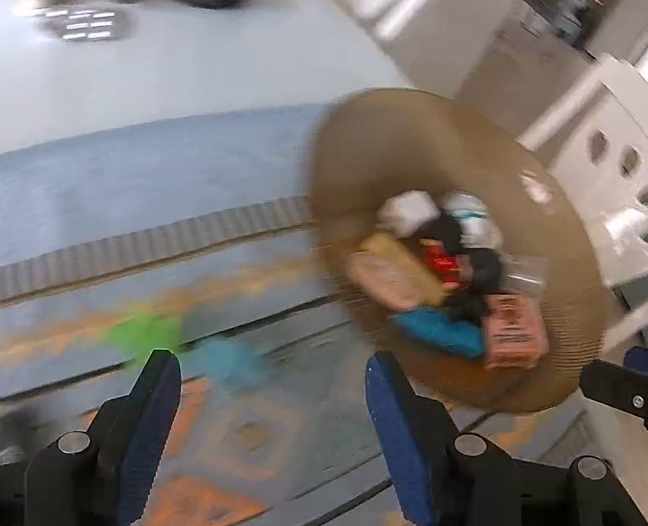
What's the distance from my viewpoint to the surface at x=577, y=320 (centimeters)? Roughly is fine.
31 cm
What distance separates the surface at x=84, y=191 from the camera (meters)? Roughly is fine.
0.27 m
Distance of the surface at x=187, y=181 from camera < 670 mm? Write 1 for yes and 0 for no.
1
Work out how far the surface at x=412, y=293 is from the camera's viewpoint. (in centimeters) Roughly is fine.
29 cm
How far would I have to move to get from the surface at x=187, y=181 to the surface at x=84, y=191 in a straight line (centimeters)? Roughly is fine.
8 cm
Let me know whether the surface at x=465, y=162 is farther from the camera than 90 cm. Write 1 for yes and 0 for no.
0
